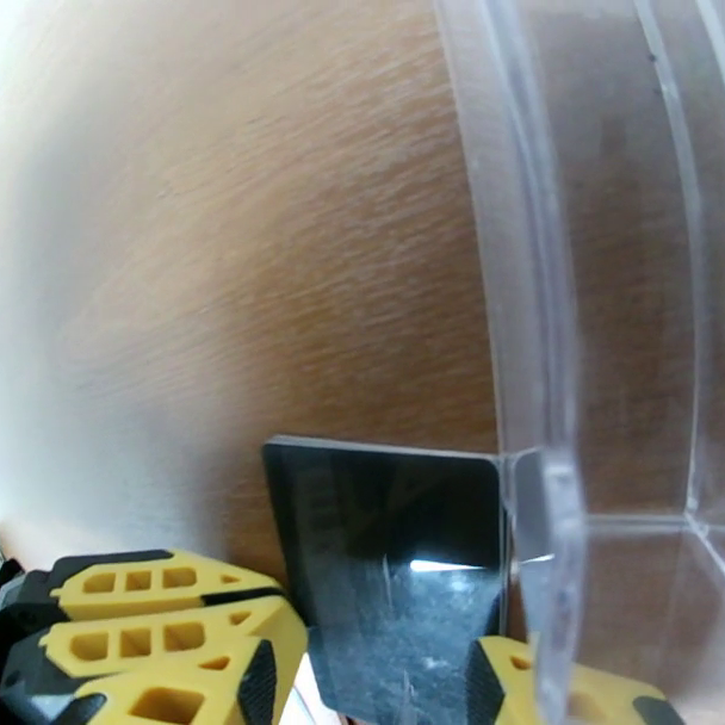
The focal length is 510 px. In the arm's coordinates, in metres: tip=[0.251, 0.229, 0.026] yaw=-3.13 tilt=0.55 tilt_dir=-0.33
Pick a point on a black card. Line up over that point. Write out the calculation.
Black card: at (392, 534)
Where the gripper would land: (419, 617)
Error right in the picture ~ -0.006 m
Error up in the picture ~ 0.020 m
Picture right, in the arm's axes = (cos(yaw), sin(yaw)) = (cos(-3.13), sin(-3.13)) = (-1.000, -0.012)
Picture up, in the arm's axes = (-sin(yaw), cos(yaw)) = (0.012, -1.000)
Move = error right * picture right + error up * picture up = -0.006 * (-1.000, -0.012) + 0.020 * (0.012, -1.000) = (0.006, -0.020) m
Goal = tip + move = (0.251, 0.229) + (0.006, -0.020) = (0.257, 0.209) m
Length of the move = sqrt(0.006**2 + (-0.020)**2) = 0.021 m
Already lined up (within 0.02 m)? 0.021 >= 0.02, so no
